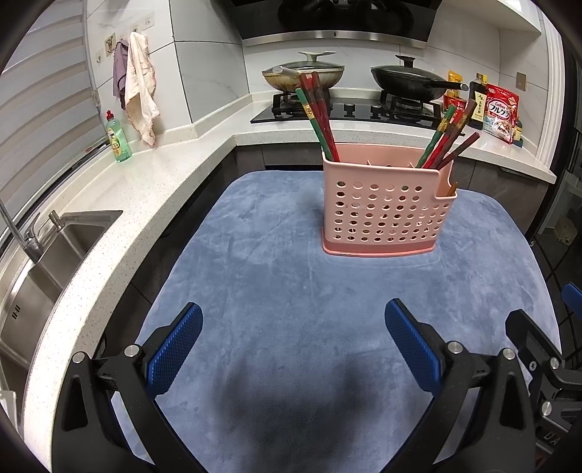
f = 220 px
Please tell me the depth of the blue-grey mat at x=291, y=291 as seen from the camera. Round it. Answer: Approx. 28 centimeters.
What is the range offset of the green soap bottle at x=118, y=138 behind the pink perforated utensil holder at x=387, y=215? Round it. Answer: Approx. 35 centimeters.
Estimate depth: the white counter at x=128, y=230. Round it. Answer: Approx. 32 centimeters.
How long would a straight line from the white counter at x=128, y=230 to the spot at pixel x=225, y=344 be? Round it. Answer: Approx. 26 centimeters.
